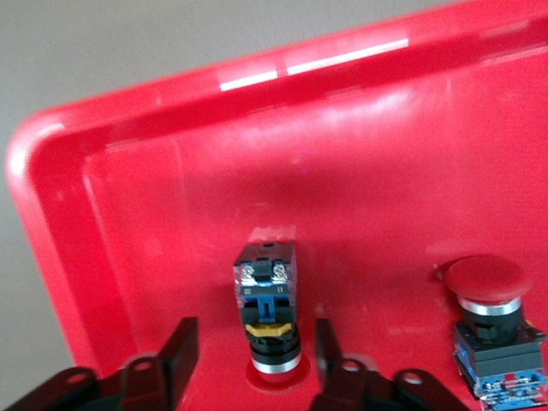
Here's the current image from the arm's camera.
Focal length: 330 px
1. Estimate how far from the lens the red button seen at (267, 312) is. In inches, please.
6.8
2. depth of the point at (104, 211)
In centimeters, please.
20.3
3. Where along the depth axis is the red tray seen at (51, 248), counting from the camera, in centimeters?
18.0
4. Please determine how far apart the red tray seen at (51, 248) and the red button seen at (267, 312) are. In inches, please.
4.8
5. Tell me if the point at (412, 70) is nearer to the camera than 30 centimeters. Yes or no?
Yes
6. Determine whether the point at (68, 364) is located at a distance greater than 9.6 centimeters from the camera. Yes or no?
Yes
